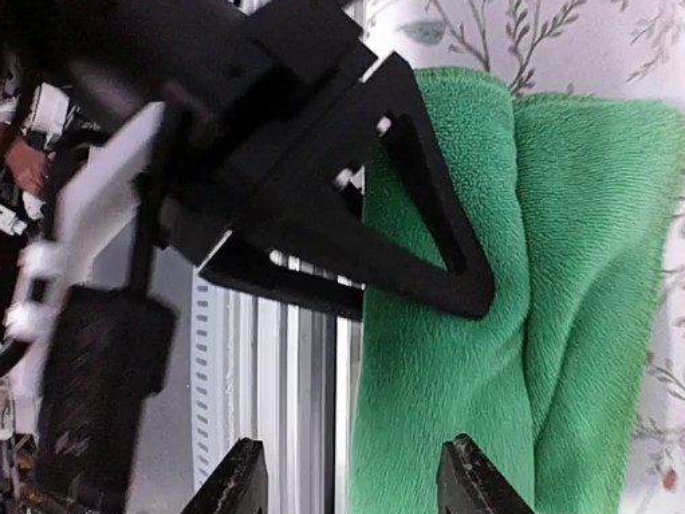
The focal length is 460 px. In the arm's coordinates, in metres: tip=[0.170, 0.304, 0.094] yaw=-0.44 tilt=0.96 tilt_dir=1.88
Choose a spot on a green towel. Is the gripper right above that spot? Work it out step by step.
Green towel: at (569, 180)
Where the gripper would land: (446, 423)
Error right in the picture ≈ 0.032 m
Error up in the picture ≈ 0.071 m
Picture right, in the arm's axes = (cos(yaw), sin(yaw)) = (cos(-0.44), sin(-0.44)) = (0.905, -0.426)
Picture up, in the arm's axes = (-sin(yaw), cos(yaw)) = (0.426, 0.905)
Move = error right × picture right + error up × picture up = 0.032 × (0.905, -0.426) + 0.071 × (0.426, 0.905) = (0.059, 0.051) m
Target = tip + move = (0.170, 0.304) + (0.059, 0.051) = (0.229, 0.355) m
Length of the move = √(0.059² + 0.051²) = 0.078 m
Lined up (within 0.02 m)? 0.078 ≥ 0.02, so no
